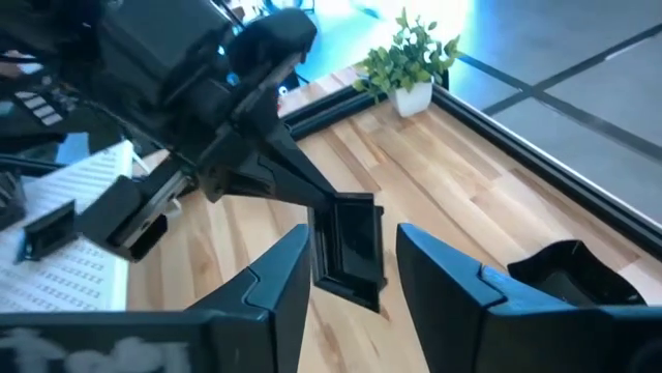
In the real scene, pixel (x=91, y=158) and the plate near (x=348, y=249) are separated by 44.8 centimetres, point to point.
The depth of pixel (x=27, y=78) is 133.1 centimetres.
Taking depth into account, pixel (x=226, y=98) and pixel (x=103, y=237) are 9.7 centimetres apart.
